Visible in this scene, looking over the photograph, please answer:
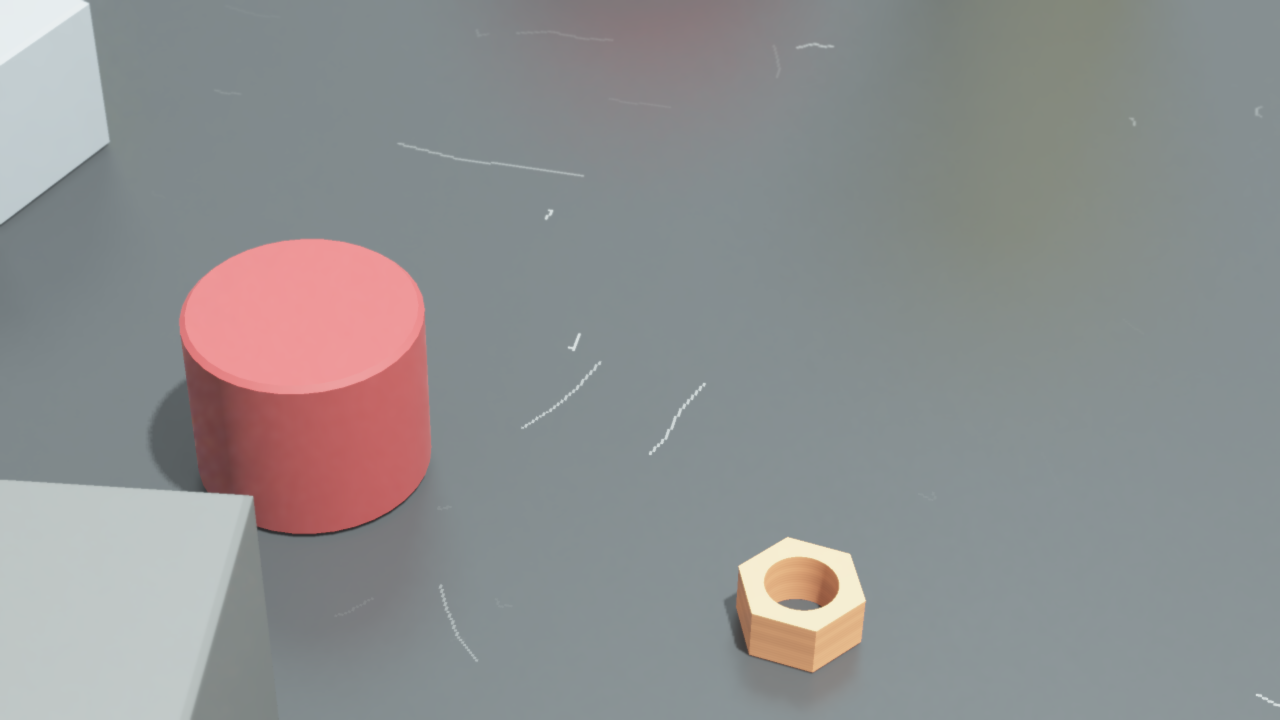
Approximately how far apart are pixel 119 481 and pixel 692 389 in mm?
89

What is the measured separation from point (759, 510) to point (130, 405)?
0.099m

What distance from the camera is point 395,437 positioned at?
353mm

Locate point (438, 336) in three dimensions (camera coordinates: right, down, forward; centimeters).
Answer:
(-3.2, -0.4, 39.3)

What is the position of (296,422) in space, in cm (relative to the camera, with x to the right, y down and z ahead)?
(-4.8, 0.9, 34.3)

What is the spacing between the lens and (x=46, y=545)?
27.2 centimetres

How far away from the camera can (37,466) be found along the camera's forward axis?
1.206ft

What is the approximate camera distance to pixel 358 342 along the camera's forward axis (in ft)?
1.137

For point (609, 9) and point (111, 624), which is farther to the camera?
point (609, 9)

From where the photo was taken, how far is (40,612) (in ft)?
0.865

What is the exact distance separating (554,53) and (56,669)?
223 mm

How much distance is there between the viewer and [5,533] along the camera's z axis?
273 millimetres

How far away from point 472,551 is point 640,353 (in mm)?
52

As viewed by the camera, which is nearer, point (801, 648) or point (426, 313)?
point (801, 648)

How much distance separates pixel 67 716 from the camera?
25.3 centimetres

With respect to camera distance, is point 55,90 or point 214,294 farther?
point 55,90

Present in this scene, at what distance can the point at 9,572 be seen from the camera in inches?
10.56
